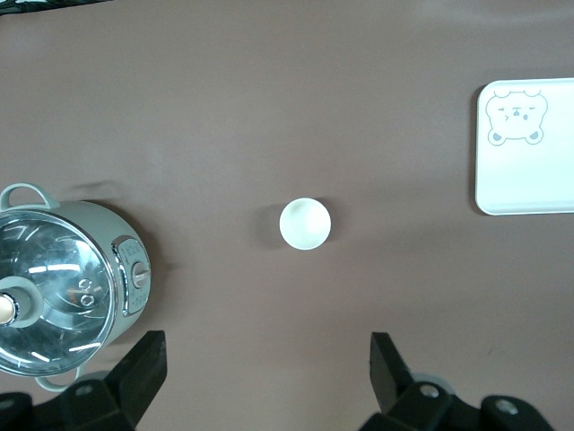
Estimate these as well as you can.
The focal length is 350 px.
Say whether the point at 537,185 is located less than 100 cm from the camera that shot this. Yes.
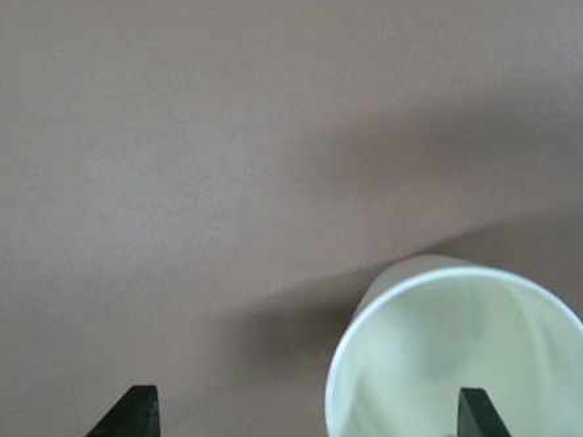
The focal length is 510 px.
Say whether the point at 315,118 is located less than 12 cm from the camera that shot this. No.
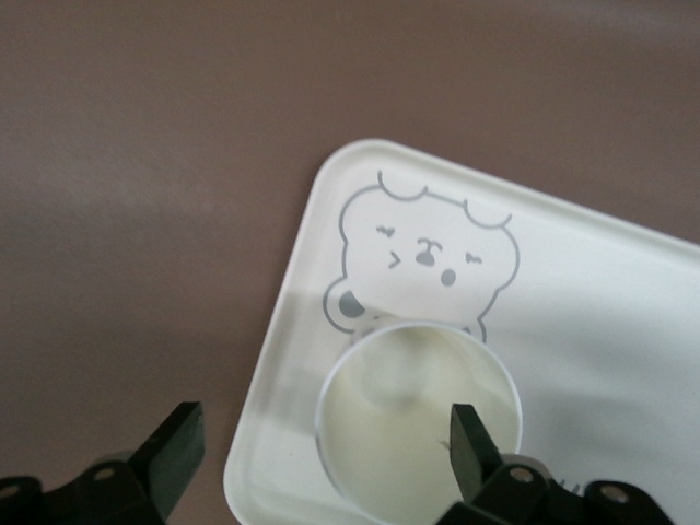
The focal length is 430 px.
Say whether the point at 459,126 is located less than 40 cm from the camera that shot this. Yes.
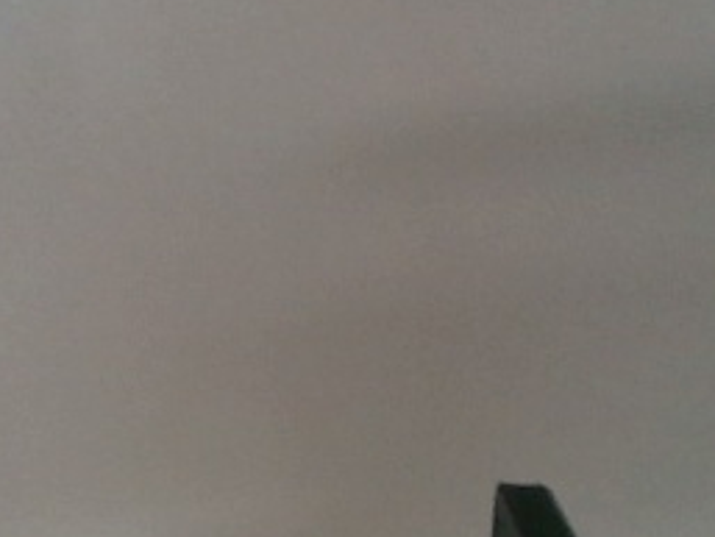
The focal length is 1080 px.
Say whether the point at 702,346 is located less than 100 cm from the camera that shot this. Yes.
